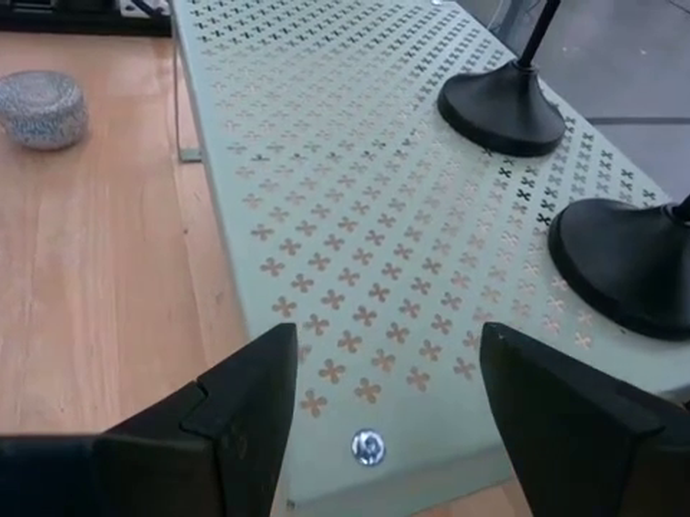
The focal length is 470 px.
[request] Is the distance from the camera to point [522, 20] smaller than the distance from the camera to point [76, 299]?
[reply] no
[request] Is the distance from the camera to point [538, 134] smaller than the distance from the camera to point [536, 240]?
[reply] no
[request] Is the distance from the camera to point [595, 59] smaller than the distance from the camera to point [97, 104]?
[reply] no
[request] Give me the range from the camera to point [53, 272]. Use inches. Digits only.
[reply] 11.4
